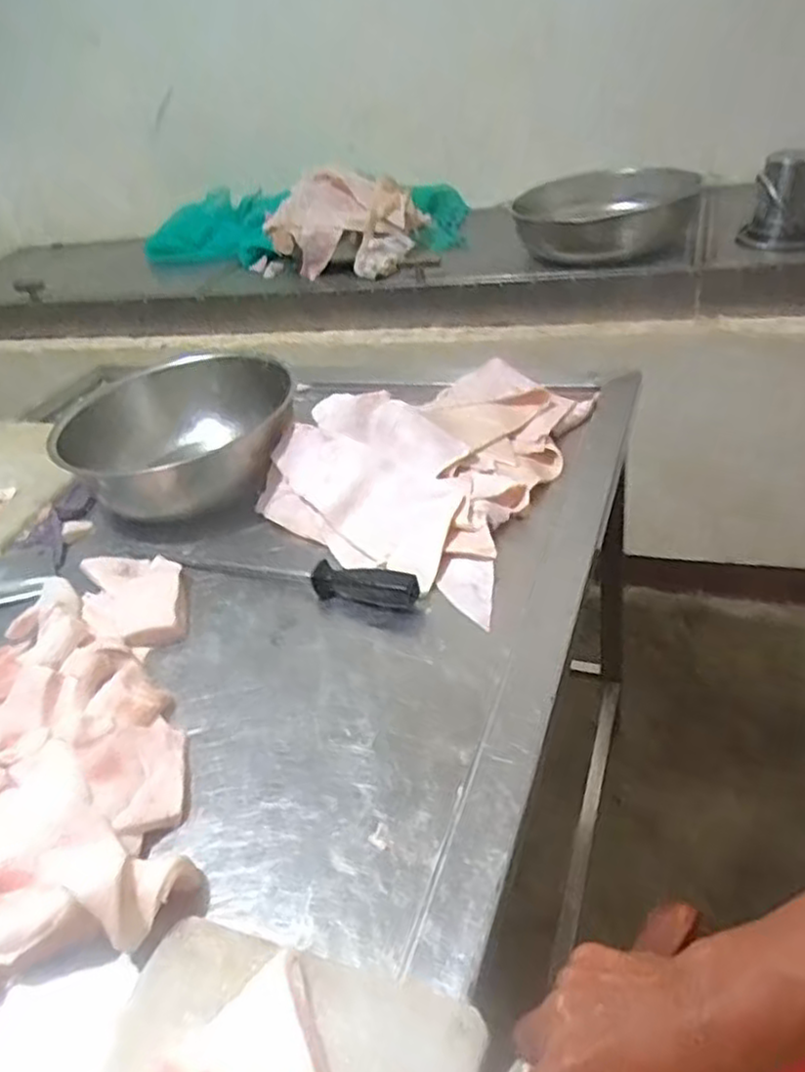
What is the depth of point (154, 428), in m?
0.970
